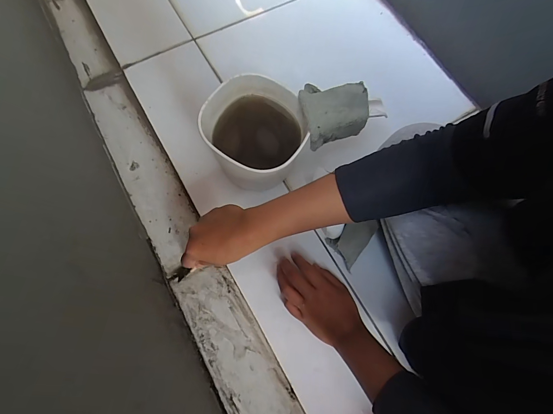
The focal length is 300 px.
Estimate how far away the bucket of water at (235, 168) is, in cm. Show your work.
Opposite edges: (222, 83), (284, 179)
Real size ≈ 17.4 cm
Size in pixels = √((284 − 222)² + (179 − 83)²) = 114 px
Depth = focal length × real size ÷ size in pixels = 300 × 17.4 ÷ 114 = 45.8 cm
